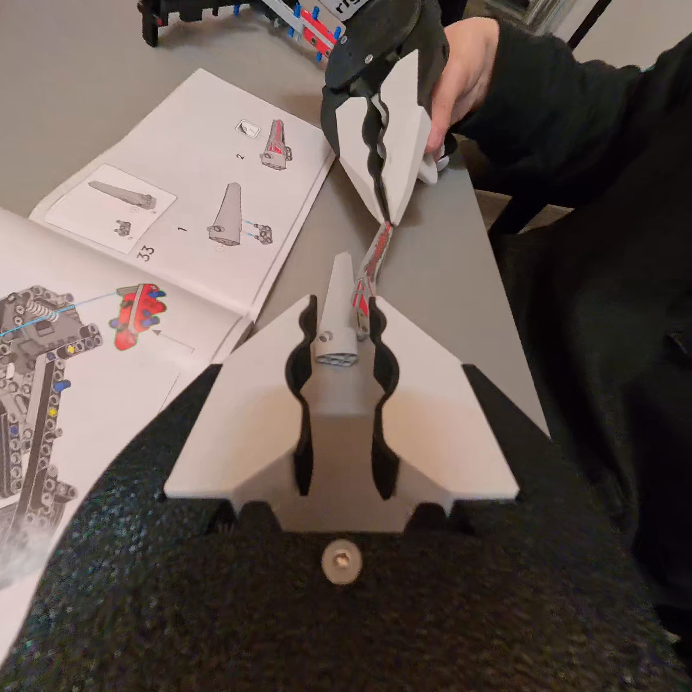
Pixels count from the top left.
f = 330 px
Camera-to-spot at pixel (553, 301) range in inches? A rough figure will do. Number only.
12
Which of the spot at pixel (560, 681) or the spot at pixel (225, 212) is the shorter distance from the camera?
spot at pixel (560, 681)
In terms of distance from the camera, does the spot at pixel (555, 438) exceed the spot at pixel (142, 353)? Reply YES or NO.
YES
